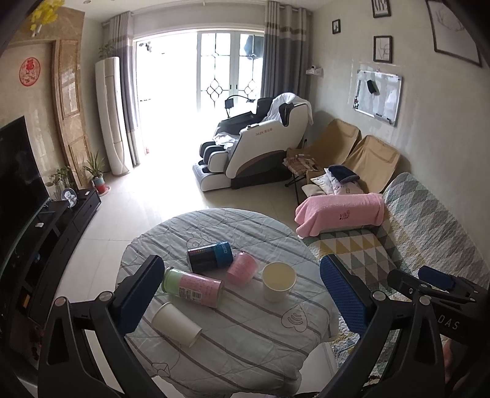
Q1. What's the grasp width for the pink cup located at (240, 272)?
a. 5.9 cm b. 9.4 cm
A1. a

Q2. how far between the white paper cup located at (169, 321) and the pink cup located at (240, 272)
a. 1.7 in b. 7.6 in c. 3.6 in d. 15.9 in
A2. b

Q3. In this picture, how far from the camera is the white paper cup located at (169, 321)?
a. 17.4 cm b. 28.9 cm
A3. b

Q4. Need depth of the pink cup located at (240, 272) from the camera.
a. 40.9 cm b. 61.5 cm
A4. a

